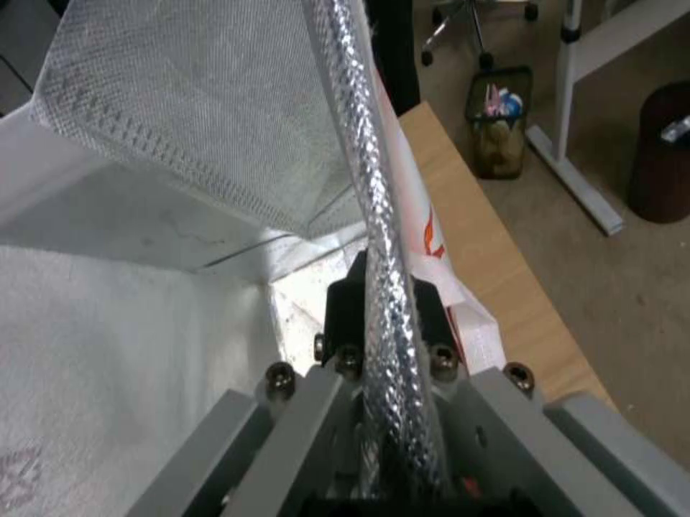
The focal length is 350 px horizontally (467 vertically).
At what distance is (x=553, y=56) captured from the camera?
169.2 cm

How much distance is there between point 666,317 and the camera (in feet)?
3.323

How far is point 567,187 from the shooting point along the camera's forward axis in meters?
1.330

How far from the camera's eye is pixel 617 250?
1156 millimetres

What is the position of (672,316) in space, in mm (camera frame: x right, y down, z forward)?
(956, 122, 1010)

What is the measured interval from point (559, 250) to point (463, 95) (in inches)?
34.22

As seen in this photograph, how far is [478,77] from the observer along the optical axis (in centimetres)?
143.5

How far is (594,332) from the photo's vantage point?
1.067 m

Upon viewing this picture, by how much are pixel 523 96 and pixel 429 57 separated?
0.843 metres

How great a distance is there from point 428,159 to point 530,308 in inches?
10.91

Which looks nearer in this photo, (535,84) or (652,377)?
(652,377)

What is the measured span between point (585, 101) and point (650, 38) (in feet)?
1.245

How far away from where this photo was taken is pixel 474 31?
6.596 ft

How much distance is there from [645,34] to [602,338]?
79.5 centimetres

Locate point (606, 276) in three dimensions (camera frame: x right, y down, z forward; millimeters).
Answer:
(853, 38, 1130)

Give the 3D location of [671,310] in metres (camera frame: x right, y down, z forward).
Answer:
(0.959, 0.110, 1.016)

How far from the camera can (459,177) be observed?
57.7cm

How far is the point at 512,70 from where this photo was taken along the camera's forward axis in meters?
1.390

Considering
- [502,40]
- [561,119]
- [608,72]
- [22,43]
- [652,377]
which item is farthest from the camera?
[502,40]

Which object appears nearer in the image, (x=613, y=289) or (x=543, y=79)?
(x=613, y=289)

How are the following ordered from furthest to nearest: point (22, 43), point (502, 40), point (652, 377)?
point (502, 40), point (652, 377), point (22, 43)

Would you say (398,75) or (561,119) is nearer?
(398,75)

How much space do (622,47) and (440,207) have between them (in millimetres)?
1113
